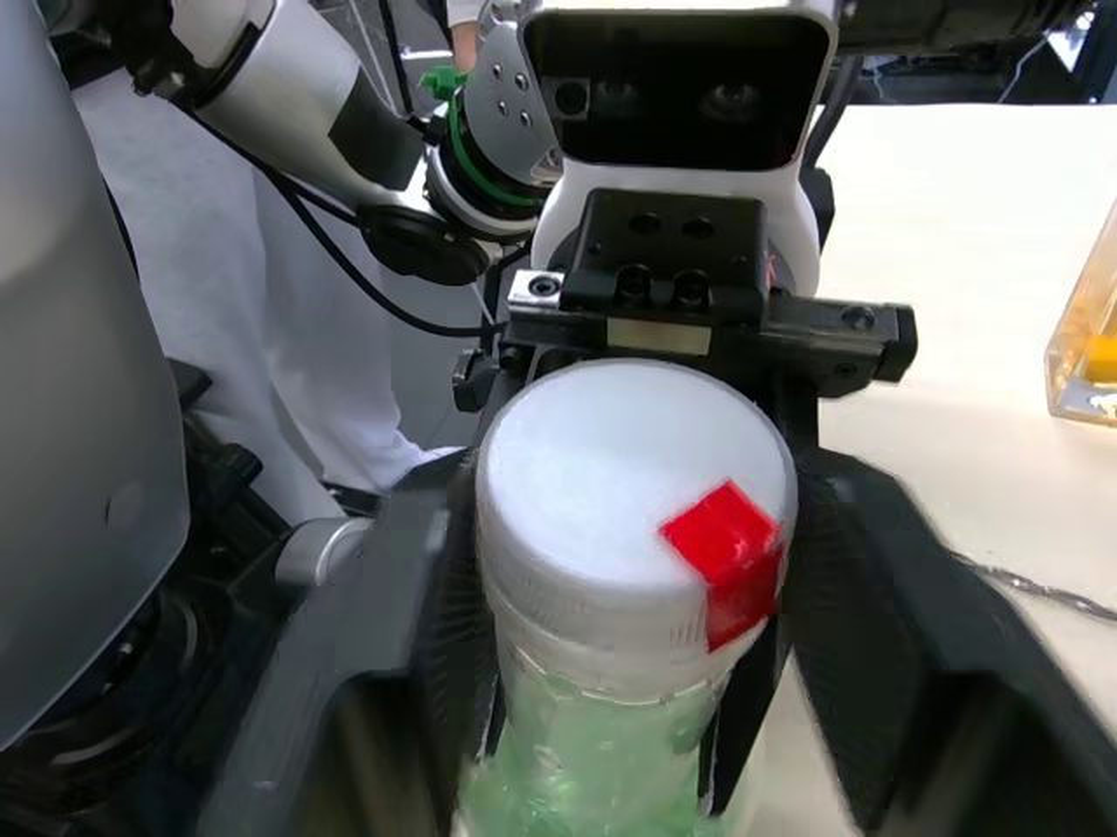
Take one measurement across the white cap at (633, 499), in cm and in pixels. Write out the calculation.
Physical size ≈ 4.3 cm
Opposite edges: (575, 681), (677, 364)
Size in the image = √((677 − 575)² + (681 − 364)²) = 333 px
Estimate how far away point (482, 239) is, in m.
0.316
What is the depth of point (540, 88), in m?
0.108
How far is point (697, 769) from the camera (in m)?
0.105
